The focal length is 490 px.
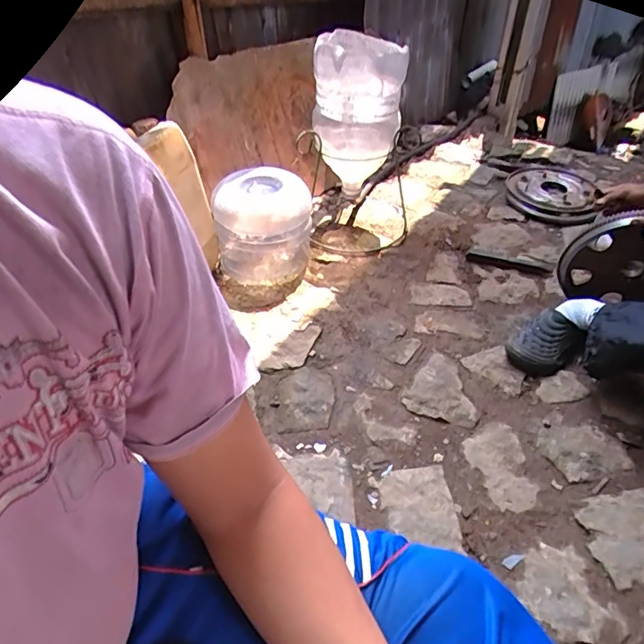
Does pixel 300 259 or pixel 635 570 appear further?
pixel 300 259

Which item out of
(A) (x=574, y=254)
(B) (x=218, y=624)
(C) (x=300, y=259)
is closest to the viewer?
(B) (x=218, y=624)

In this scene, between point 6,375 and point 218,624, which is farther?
point 218,624

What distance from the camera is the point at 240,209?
127.8 cm

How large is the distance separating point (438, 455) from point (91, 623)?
76.3cm

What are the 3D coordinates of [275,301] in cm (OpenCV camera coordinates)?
(-12.1, -5.3, 130.3)

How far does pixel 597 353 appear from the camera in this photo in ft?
3.295

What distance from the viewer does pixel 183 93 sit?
1233 mm

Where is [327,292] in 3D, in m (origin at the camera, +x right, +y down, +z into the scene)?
(0.014, -0.079, 1.345)

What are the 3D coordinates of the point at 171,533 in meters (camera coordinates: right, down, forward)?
(-0.139, 0.195, 0.456)

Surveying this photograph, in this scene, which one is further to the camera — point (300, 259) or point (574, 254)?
point (300, 259)

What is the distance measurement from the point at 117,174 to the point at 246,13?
1365mm

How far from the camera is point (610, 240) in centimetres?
113.5

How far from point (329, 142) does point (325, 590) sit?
3.647 ft

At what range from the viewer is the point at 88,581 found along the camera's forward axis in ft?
1.055

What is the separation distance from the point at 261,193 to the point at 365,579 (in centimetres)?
100.1

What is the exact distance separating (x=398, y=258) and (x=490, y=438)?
24.72 inches

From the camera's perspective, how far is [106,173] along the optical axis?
0.257 m

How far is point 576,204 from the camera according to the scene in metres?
1.528

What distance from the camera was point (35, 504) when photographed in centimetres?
26.0

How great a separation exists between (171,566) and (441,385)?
781mm

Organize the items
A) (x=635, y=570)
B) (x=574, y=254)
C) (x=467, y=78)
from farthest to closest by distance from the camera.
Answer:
(x=467, y=78), (x=574, y=254), (x=635, y=570)

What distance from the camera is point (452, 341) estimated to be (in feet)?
3.995
